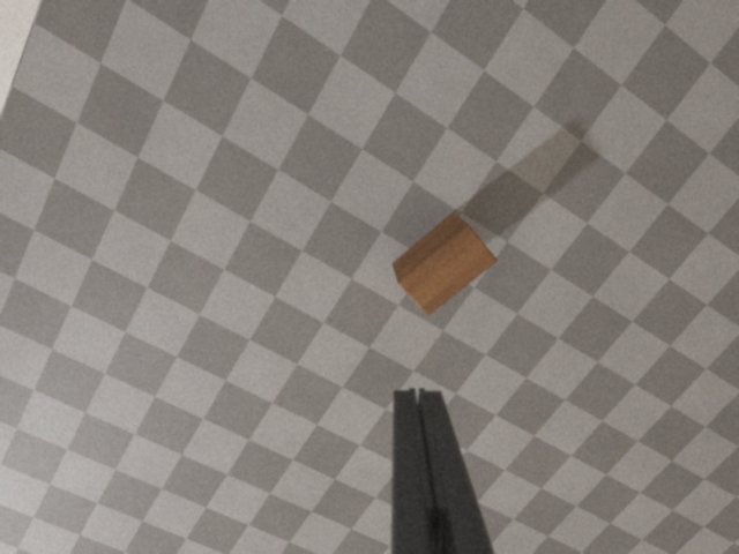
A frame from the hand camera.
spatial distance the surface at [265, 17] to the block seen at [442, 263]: 0.140 meters.
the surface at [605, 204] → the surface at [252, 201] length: 0.188 meters.
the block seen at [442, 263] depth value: 0.210 meters.
